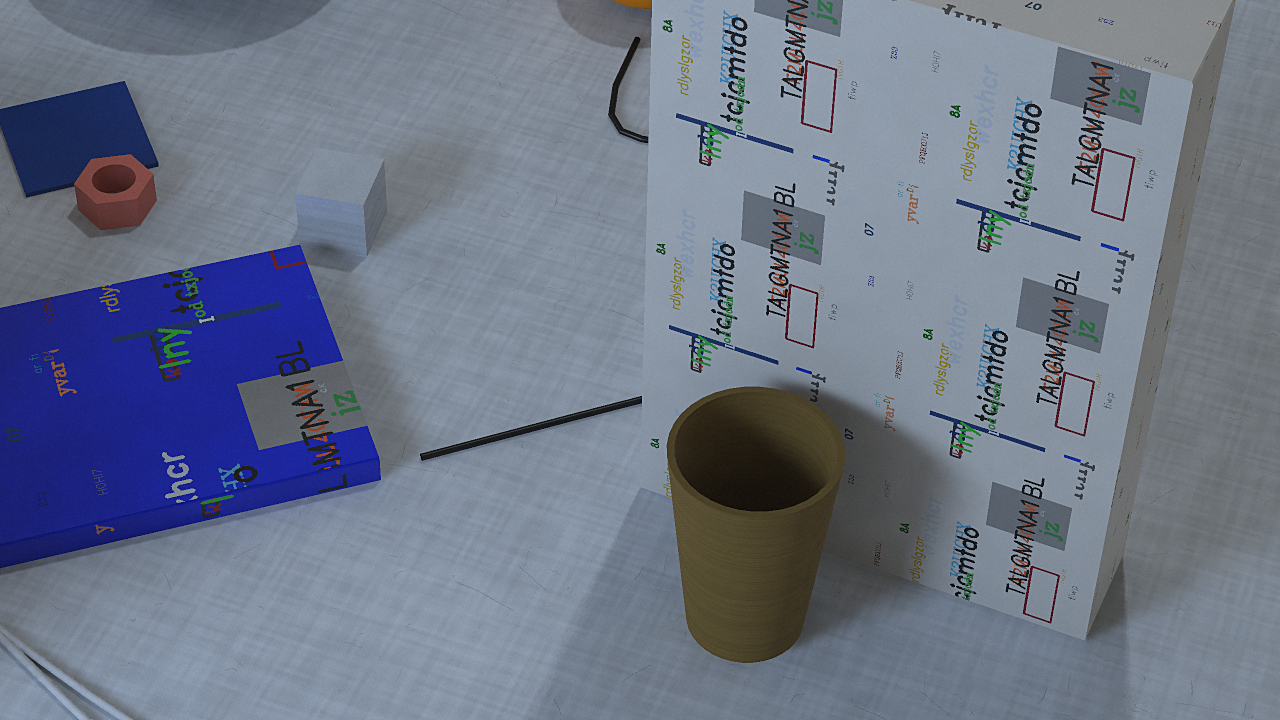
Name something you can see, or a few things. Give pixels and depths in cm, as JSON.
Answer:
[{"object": "cup", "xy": [750, 552], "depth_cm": 115.4}]

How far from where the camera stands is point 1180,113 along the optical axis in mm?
1023

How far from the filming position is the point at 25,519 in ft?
4.084

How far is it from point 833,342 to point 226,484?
0.274 m

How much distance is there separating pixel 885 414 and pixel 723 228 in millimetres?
103

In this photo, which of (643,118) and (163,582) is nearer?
(163,582)

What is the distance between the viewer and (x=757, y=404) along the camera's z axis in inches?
46.72

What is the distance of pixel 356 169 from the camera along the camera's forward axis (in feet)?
4.511

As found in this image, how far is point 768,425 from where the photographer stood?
46.96 inches

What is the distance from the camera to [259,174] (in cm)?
142.0

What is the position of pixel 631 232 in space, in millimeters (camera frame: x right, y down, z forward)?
(-4, -60, 1396)

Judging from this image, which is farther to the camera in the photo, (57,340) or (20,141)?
(20,141)

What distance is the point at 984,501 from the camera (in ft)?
3.921

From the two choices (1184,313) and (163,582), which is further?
(1184,313)

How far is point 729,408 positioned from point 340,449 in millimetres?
189

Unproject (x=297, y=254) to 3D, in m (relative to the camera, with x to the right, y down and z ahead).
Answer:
(-0.157, -0.048, 1.361)

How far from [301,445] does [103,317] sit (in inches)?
4.81

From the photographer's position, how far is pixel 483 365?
4.372 feet
